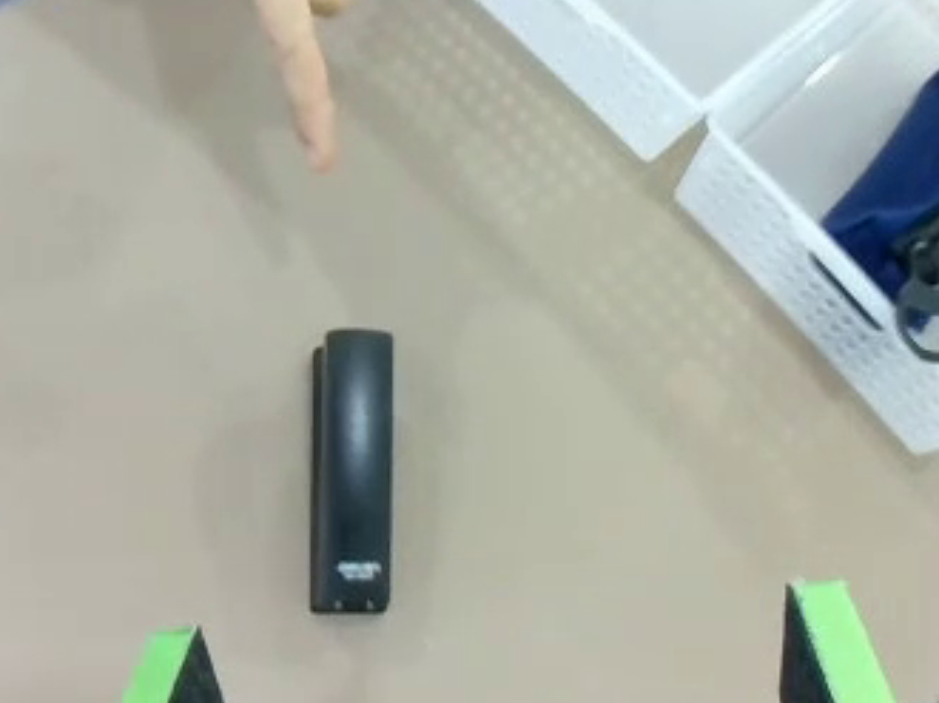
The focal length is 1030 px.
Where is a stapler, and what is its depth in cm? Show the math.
Location: (354, 468)
Opposite edges: (351, 328), (351, 613)
Size in pixels = 613 − 328 = 285 px
Physical size ≈ 11.5 cm
Depth = focal length × physical size / size in pixels = 1030 × 11.5 / 285 = 41.6 cm
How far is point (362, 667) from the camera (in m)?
0.428
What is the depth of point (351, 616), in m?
0.434
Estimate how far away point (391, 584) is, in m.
0.409
